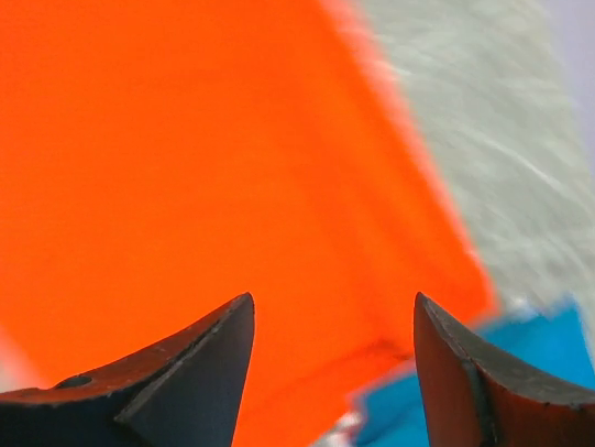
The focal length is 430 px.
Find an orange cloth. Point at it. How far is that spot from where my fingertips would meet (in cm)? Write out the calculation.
Where the fingertips would meet: at (332, 306), depth ≈ 14.9 cm
Orange cloth: at (196, 149), depth ≈ 32.0 cm
Forward = object depth - fingertip depth = 32.0 - 14.9 = 17.1 cm
Right of the fingertips ≈ -10.7 cm
Down from the fingertips ≈ -9.5 cm
Total distance = √(forward² + right² + down²) = √(17.1² + (-10.7)² + (-9.5)²) = 22.3 cm
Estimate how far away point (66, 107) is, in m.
0.298
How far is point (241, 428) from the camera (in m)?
0.340
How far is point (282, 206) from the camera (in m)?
0.338
